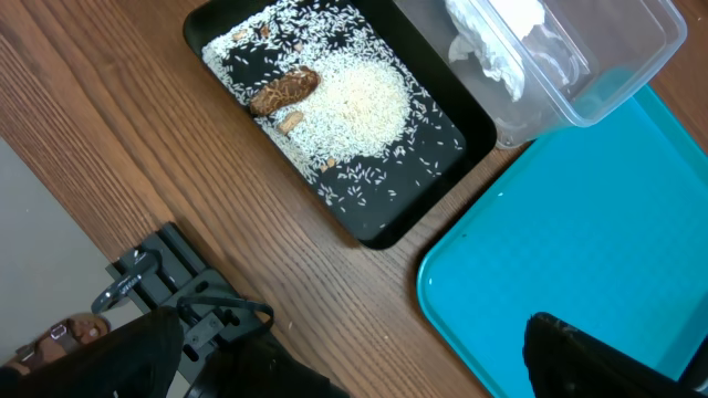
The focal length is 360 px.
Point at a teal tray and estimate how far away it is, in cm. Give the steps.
Pixel: (575, 254)
Edge pixels: (509, 168), (682, 372)
Size in the image = sqrt((682 - 509)**2 + (372 - 168)**2) = 267 px
Actual size ~ 30.5 cm
Distance from the camera = focal length * actual size / size in the image = 360 * 30.5 / 267 = 41.1 cm
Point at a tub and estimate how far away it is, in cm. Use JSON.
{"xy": [599, 76], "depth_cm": 44.0}
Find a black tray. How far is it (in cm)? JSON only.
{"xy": [371, 234], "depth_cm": 35.2}
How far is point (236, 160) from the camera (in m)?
0.333
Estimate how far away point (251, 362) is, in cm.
17.8
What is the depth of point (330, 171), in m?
0.351
